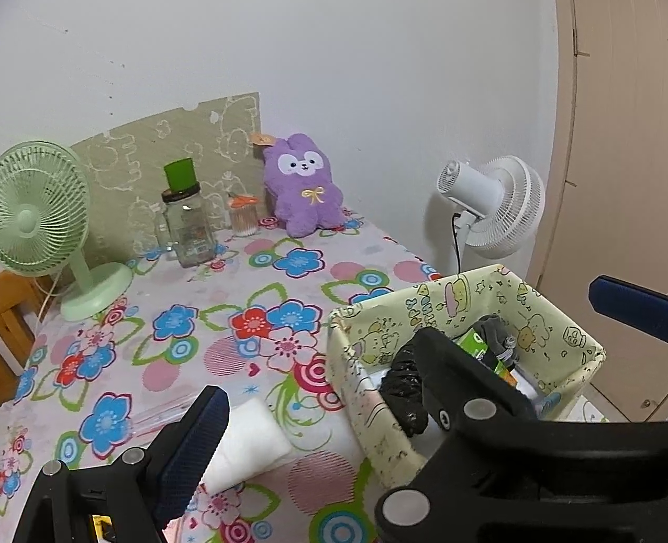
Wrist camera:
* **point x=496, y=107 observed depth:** 824 mm
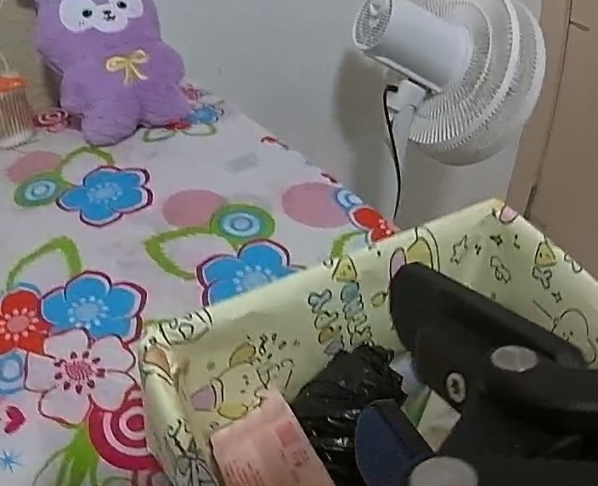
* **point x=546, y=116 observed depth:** 1141 mm
